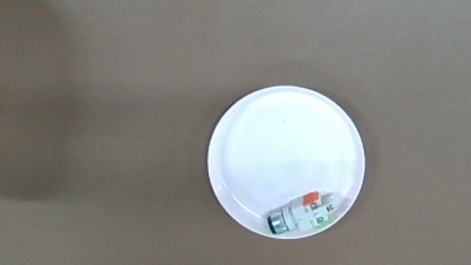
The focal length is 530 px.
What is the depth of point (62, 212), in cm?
66.4
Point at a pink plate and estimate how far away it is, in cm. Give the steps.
Location: (269, 150)
Edges: (208, 162), (365, 162)
Apparent size = 365 − 208 = 157 px
Real size ≈ 18.6 cm
Depth = focal length × real size ÷ apparent size = 530 × 18.6 ÷ 157 = 62.8 cm
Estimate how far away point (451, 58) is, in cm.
61.2
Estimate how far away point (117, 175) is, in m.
0.653
